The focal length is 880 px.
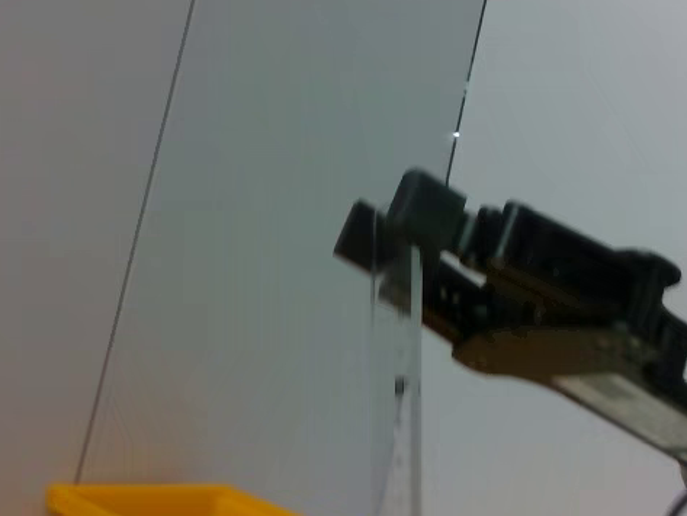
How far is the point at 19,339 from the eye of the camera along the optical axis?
43.7cm

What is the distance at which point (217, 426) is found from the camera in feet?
1.923

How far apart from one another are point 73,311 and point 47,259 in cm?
3.5

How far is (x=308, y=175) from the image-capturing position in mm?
639

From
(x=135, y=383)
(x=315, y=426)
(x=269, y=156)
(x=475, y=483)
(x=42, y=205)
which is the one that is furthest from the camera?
(x=475, y=483)

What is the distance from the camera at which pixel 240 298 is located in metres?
0.589

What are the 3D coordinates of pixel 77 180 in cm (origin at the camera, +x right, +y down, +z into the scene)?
(-13.9, -4.0, 45.5)

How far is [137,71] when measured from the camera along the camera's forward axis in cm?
48.1

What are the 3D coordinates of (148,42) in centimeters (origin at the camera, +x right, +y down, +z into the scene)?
(-10.8, -12.0, 48.5)

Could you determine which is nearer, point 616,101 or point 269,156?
point 269,156

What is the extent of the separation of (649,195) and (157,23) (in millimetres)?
463

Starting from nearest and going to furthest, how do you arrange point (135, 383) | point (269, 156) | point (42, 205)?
1. point (42, 205)
2. point (135, 383)
3. point (269, 156)

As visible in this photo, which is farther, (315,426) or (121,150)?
(315,426)

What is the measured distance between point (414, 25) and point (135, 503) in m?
0.450

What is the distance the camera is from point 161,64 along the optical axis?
19.51 inches

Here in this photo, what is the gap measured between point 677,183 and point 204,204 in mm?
424

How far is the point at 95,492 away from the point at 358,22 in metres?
0.387

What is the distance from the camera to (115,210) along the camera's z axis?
480mm

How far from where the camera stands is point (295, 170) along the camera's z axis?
624 mm

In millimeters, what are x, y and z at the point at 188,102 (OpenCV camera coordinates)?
(-92, -92, 519)

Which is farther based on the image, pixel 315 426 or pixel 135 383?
pixel 315 426

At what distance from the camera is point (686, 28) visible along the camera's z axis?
0.778m

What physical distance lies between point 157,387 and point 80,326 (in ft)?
0.258
